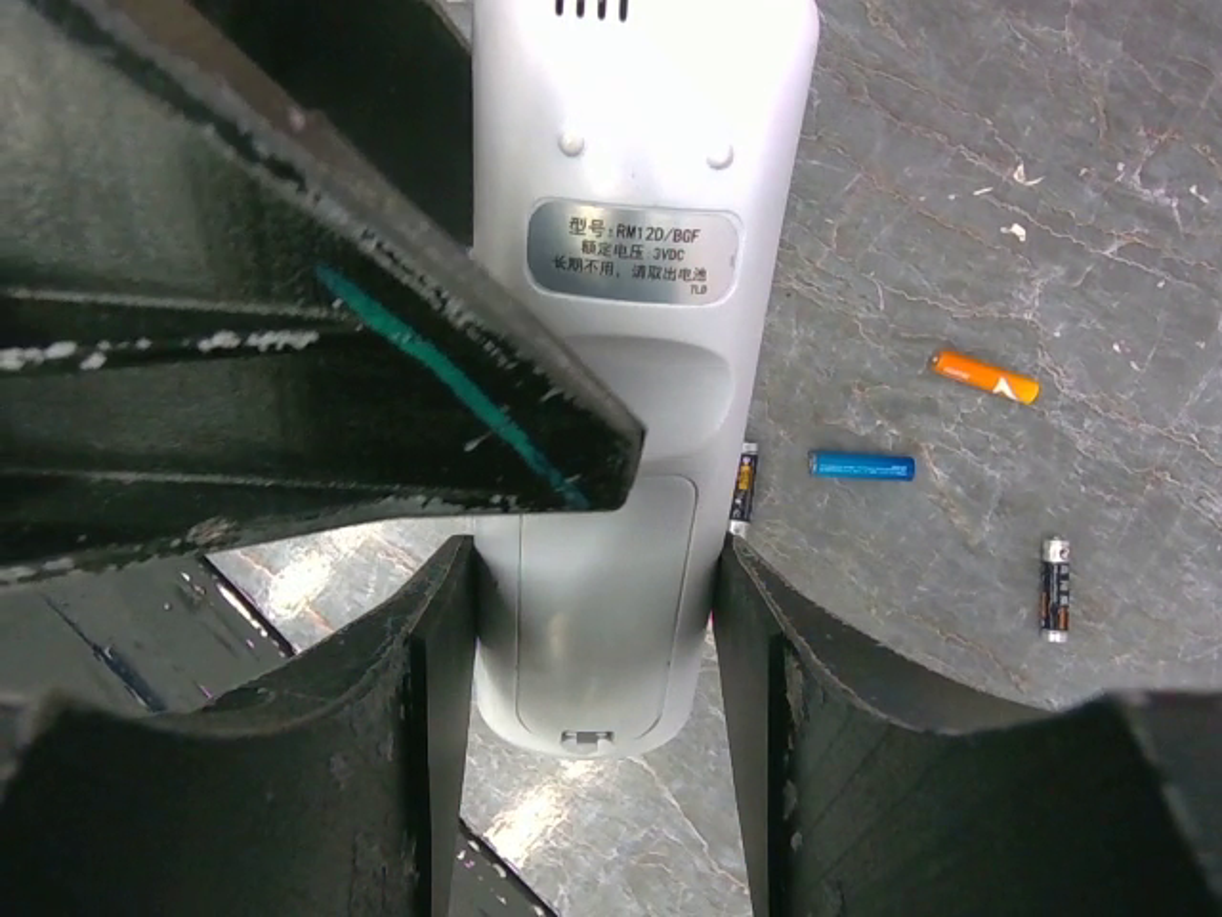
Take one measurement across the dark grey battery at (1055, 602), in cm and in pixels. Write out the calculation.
Actual span ≈ 4.2 cm
Endpoints: (1055, 537), (1055, 640)
Span in the image = 640 - 537 = 103 px
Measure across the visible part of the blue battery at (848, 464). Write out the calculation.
Actual span ≈ 4.2 cm
Endpoints: (810, 463), (912, 468)
Span in the image = √((912 - 810)² + (468 - 463)²) = 102 px
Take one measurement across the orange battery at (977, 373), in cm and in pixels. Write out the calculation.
Actual span ≈ 4.5 cm
Endpoints: (933, 358), (1038, 395)
Span in the image = √((1038 - 933)² + (395 - 358)²) = 111 px
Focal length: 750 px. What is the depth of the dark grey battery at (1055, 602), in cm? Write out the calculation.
Distance from the camera = focal length · actual span / span in the image = 750 · 4.2 / 103 = 30.6 cm
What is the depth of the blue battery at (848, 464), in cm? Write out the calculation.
Distance from the camera = focal length · actual span / span in the image = 750 · 4.2 / 102 = 30.9 cm
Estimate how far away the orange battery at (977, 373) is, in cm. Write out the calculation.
Distance from the camera = focal length · actual span / span in the image = 750 · 4.5 / 111 = 30.4 cm
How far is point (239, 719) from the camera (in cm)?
6.2
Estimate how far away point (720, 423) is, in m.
0.11
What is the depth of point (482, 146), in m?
0.10
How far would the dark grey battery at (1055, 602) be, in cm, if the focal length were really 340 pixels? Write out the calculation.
Distance from the camera = focal length · actual span / span in the image = 340 · 4.2 / 103 = 13.9 cm
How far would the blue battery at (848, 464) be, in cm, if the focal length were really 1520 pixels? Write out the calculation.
Distance from the camera = focal length · actual span / span in the image = 1520 · 4.2 / 102 = 62.6 cm
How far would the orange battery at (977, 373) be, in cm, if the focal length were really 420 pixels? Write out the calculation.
Distance from the camera = focal length · actual span / span in the image = 420 · 4.5 / 111 = 17.0 cm
